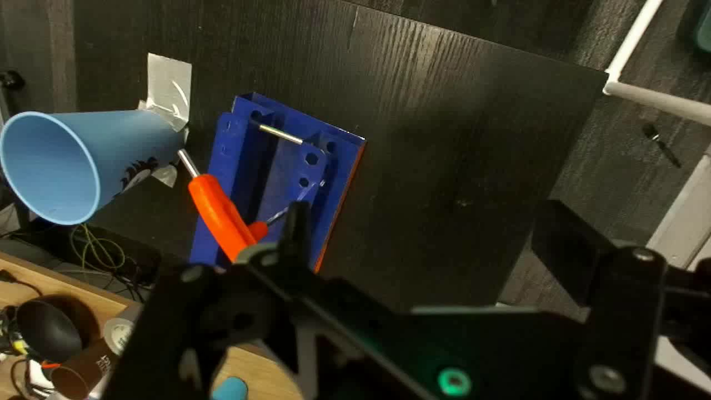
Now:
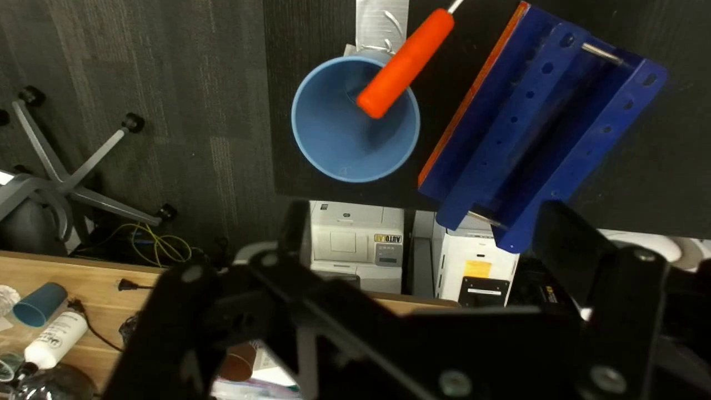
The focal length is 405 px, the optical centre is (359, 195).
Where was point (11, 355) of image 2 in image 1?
out of view
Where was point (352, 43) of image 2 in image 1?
[144, 100]
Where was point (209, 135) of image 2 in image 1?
hidden
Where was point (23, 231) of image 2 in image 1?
out of view
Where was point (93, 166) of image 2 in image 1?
hidden
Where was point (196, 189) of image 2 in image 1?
hidden
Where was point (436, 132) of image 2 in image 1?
hidden
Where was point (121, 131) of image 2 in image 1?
hidden
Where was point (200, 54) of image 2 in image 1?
hidden
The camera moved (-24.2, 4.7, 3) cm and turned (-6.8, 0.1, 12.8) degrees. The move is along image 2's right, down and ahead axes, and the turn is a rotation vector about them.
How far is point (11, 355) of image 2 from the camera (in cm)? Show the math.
In image 1: out of view, so can't triangulate
Estimated depth: about 102.7 cm
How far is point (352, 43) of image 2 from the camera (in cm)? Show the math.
In image 1: (144, 100)
Lens distortion: small
Corrected for the turn = (144, 100) rotated by (6.8, -0.1, -12.8) degrees = (115, 100)
Parallax in x = 115 - 352 = -237 px
Pixels from centre = 115 - 359 = -244 px
Depth = (focal length * move right - pixels from centre * move ahead) / parallax = (405 * (-24.2) - (-244) * 3) / (-237) = (-9801 - (-732)) / (-237) = -9069 / (-237) = 38.3 cm
